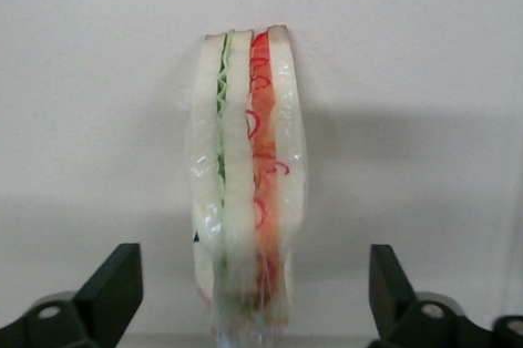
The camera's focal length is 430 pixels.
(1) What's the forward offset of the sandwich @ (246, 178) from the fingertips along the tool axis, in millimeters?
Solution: 19 millimeters.
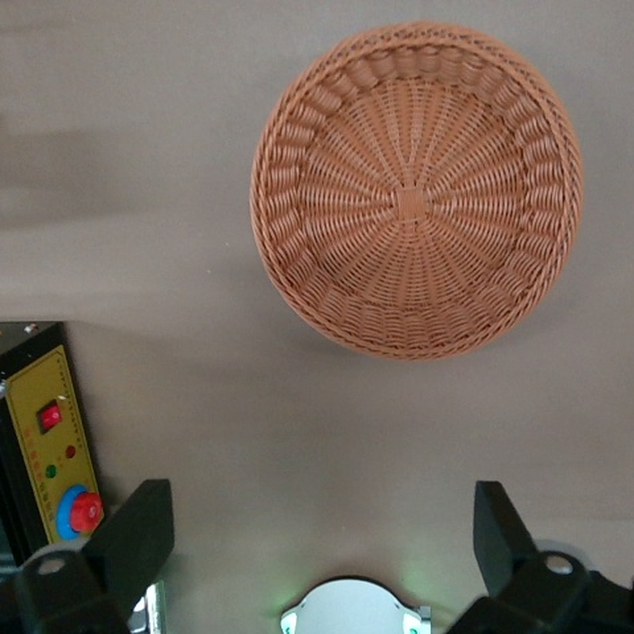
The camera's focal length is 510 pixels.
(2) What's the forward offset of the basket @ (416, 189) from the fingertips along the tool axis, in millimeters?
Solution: 347 millimeters.
